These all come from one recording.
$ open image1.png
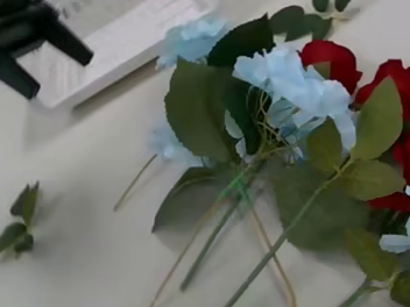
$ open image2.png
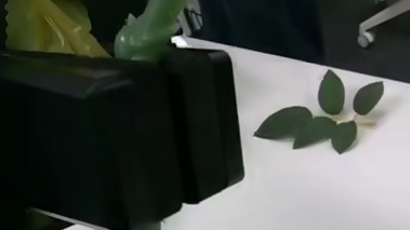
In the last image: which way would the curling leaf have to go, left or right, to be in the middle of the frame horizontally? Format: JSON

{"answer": "left"}

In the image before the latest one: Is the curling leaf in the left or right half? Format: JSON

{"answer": "right"}

